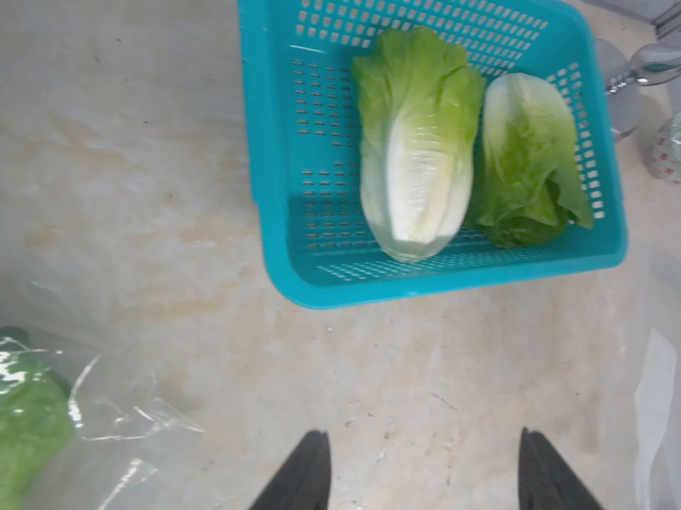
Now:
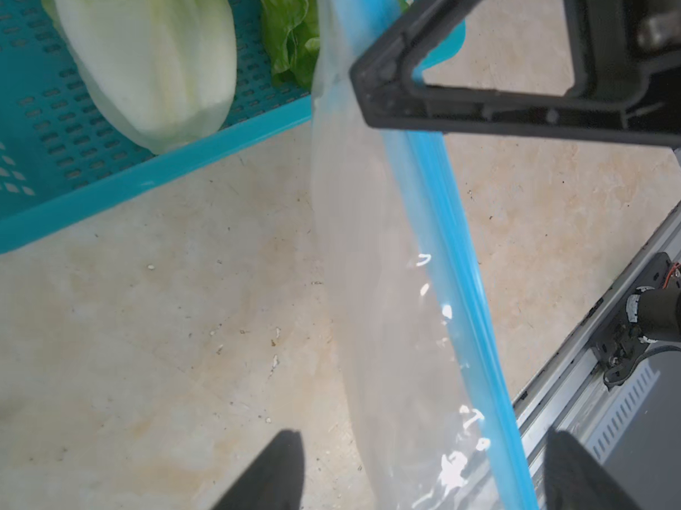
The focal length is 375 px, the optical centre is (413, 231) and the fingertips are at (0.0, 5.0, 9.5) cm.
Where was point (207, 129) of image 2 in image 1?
[431, 251]
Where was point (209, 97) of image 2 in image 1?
[443, 230]
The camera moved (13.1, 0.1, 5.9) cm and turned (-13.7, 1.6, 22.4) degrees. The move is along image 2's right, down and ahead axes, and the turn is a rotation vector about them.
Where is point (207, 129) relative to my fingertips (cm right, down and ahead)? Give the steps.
Match in image 1: (431, 251)
Lens distortion: small
Without the rotation = (431, 251) rotated by (13.7, -1.6, -22.4) degrees = (410, 156)
Shift in x = 410 - 207 = 203 px
Pixels from centre = 410 - 413 = -3 px
Depth = (focal length * move right - pixels from centre * move ahead) / shift = (375 * 13.1 - (-3) * 5.9) / 203 = (4912.5 - (-17.7)) / 203 = 4930.2 / 203 = 24.3 cm
Right of the camera ~ -13.4 cm
Down from the camera ~ -6.2 cm
From the fingertips = (right, down, depth) - fingertips = (-13.4, -6.2, 24.3) - (0.0, 5.0, 9.5) = (-13.4, -11.2, 14.8) cm
If I closed now, would that point be between the fingertips? no
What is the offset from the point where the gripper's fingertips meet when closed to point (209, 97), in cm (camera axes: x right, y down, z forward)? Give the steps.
Match in image 1: (443, 230)
Lens distortion: small
Without the rotation = (443, 230) rotated by (13.7, -1.6, -22.4) degrees = (413, 131)
Shift in x = 413 - 209 = 204 px
Pixels from centre = 413 - 413 = 0 px
Depth = (focal length * move right - pixels from centre * move ahead) / shift = (375 * 13.1 - 0 * 5.9) / 204 = (4912.5 - 0) / 204 = 4912.5 / 204 = 24.1 cm
Right of the camera ~ -13.1 cm
Down from the camera ~ -8.1 cm
From the fingertips = (right, down, depth) - fingertips = (-13.1, -8.1, 24.1) - (0.0, 5.0, 9.5) = (-13.1, -13.1, 14.6) cm
If I closed now, would that point be between the fingertips? no
